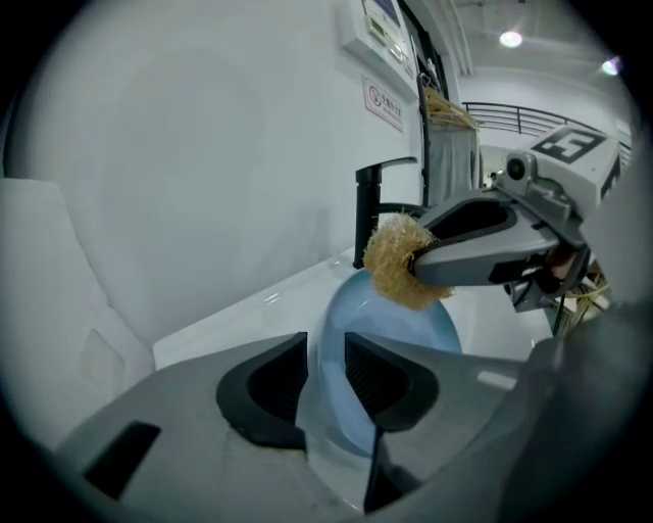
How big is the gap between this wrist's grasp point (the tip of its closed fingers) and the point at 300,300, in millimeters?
119

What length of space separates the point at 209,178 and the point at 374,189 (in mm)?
239

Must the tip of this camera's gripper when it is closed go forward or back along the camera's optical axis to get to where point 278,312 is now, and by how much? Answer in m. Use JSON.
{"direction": "forward", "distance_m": 0.088}

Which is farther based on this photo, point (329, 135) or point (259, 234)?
point (329, 135)

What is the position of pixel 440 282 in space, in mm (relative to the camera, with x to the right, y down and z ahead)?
(72, 15, 85)

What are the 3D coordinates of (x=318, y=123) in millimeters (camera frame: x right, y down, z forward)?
(-15, -263, 240)

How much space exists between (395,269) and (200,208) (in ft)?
0.749

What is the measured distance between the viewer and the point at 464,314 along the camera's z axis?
0.239 meters

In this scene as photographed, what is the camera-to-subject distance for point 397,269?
9.2 centimetres

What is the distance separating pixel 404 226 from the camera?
9.0cm

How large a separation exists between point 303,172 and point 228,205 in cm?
14.3

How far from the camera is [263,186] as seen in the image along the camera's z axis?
0.700ft

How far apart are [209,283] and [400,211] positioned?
1.000 ft

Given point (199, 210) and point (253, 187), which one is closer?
point (199, 210)

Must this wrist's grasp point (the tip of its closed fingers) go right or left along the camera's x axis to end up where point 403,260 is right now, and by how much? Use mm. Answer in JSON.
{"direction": "right", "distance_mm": 40}

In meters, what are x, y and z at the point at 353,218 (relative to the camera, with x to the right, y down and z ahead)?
(0.065, -0.100, 0.367)

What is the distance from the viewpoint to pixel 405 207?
0.695 feet

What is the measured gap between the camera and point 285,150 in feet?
0.716

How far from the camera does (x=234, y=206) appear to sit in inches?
7.56

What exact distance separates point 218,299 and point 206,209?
13.5cm

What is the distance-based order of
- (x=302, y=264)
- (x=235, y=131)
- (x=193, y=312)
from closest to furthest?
(x=235, y=131) → (x=193, y=312) → (x=302, y=264)

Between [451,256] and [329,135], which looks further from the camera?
[329,135]

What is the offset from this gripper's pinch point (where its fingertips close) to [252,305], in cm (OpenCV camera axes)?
(-11.3, 1.3, 8.9)

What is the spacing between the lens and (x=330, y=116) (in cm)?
25.1

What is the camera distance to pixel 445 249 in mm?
82

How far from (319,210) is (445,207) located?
0.738 feet

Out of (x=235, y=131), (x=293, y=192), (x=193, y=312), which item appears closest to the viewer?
(x=235, y=131)
